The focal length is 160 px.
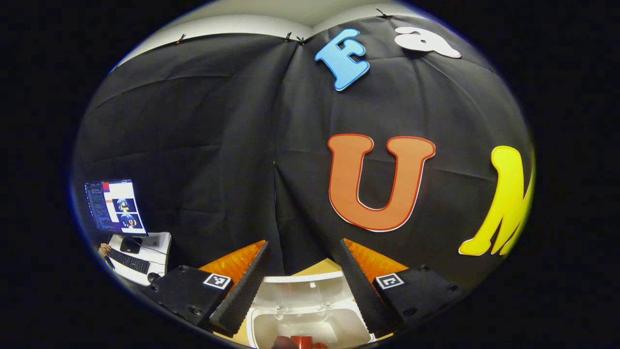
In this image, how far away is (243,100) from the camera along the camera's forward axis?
0.571 meters

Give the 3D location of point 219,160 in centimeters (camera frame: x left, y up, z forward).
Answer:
(39.4, 8.5, 59.5)

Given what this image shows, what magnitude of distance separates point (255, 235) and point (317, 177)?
1.670 ft

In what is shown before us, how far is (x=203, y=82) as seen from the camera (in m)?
0.454

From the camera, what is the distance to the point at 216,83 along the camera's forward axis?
487 mm

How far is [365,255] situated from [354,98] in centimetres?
43.3

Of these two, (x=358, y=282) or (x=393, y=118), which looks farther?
(x=393, y=118)

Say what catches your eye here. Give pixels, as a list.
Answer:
- garbage bin (310,329)
- monitor (114,206)
- lid (306,290)

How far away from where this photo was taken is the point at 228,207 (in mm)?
653

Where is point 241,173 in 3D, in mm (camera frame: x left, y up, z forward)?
(300, 21, 647)

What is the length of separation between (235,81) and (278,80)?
20.9 centimetres

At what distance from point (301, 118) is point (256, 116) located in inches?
8.96

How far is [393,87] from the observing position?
0.941ft

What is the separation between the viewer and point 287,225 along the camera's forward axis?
68.3cm

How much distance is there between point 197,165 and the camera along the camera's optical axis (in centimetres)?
56.0

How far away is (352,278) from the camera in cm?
9.0

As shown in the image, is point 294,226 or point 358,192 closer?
point 358,192

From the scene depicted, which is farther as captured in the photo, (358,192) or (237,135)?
(237,135)
